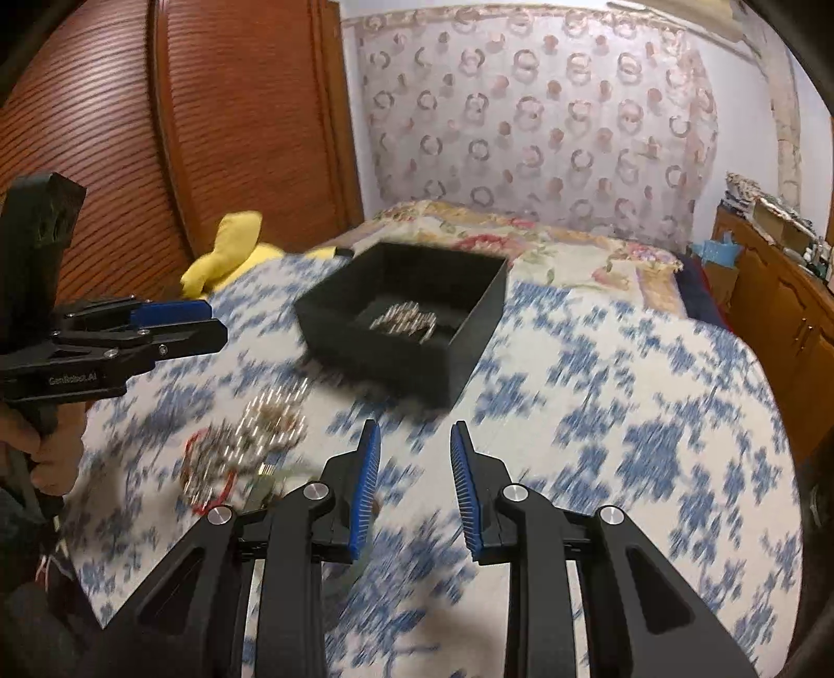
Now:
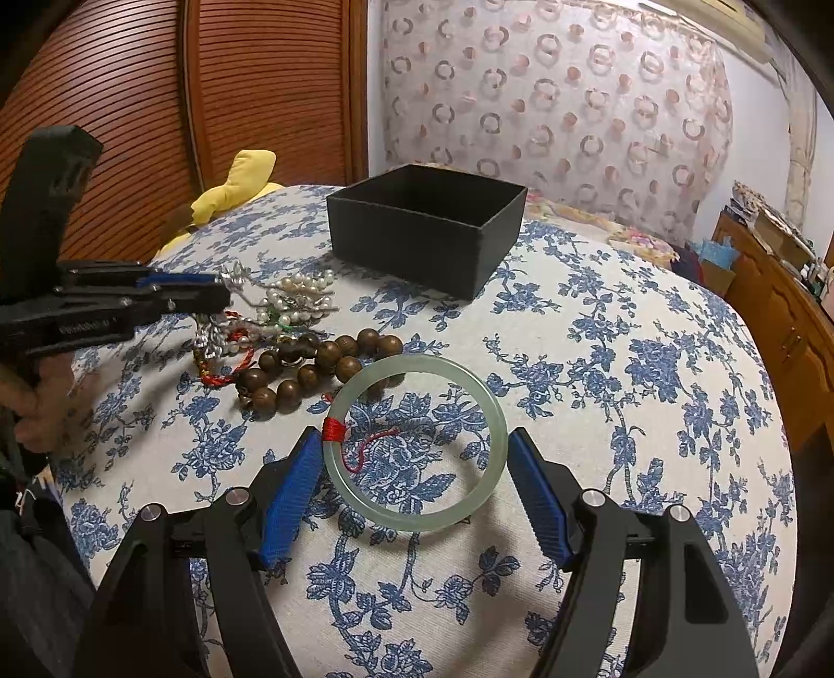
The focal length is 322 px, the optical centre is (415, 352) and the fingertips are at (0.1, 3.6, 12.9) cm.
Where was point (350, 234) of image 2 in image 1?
[321, 343]
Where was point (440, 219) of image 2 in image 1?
[404, 339]
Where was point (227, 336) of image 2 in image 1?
[210, 460]
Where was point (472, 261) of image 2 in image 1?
[444, 378]
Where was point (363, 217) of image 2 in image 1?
[332, 331]
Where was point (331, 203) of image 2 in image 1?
[296, 314]
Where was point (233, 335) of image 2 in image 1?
[217, 462]
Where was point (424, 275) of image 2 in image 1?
[399, 385]
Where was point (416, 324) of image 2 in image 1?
[392, 446]
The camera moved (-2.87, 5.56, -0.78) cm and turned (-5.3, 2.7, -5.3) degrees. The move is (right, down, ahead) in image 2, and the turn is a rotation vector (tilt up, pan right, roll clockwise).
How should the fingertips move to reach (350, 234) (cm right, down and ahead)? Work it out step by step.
Same point in image 1: (321, 343)
Lens distortion: too large to triangulate
Depth ≈ 23.4 cm
Right of the camera ≈ -5.0 cm
Down from the camera ≈ -9.1 cm
Offset = (right, down, depth) - fingertips = (-5.0, -9.1, 23.4) - (0.1, 3.6, 12.9) = (-5.1, -12.7, 10.5) cm
Would the fingertips close on that exact spot? no
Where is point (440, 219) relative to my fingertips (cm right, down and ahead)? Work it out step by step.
Same point in image 1: (404, 339)
Lens distortion: too large to triangulate
Depth ≈ 18.7 cm
Right of the camera ≈ 1.5 cm
Down from the camera ≈ -8.2 cm
Offset = (right, down, depth) - fingertips = (1.5, -8.2, 18.7) - (0.1, 3.6, 12.9) = (1.4, -11.8, 5.8) cm
Would the fingertips close on that exact spot? no
